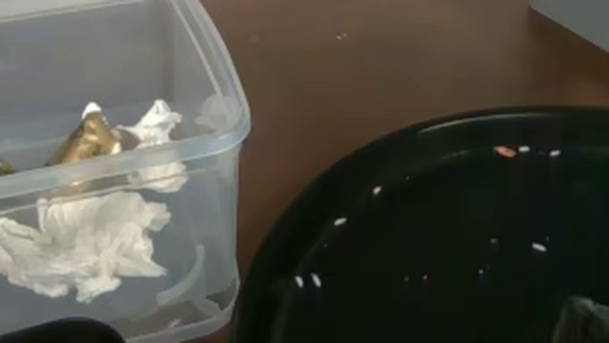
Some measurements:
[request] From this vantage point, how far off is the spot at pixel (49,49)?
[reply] 37 cm
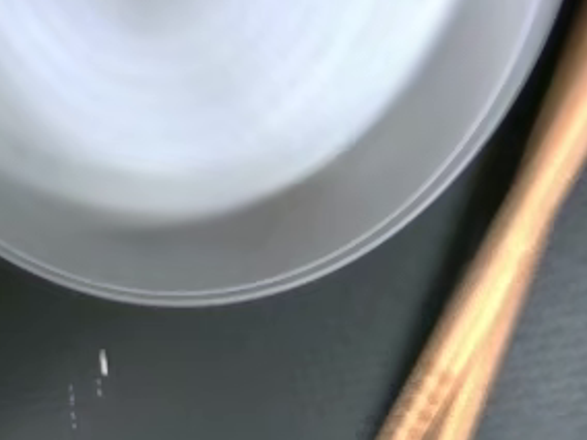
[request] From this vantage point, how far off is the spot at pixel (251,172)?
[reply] 19 cm
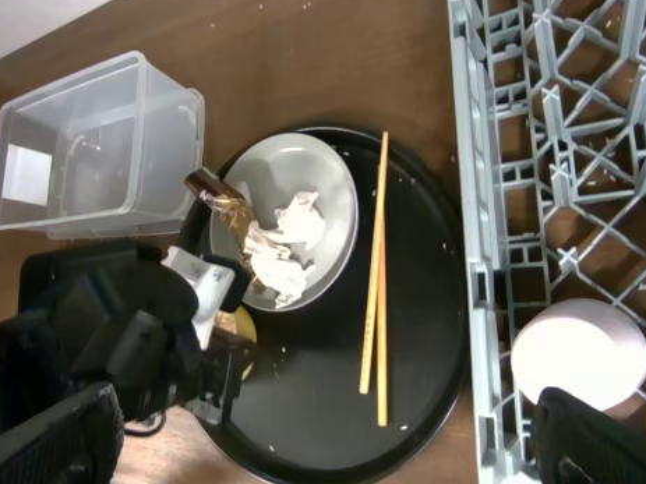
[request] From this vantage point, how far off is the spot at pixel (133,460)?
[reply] 56 cm
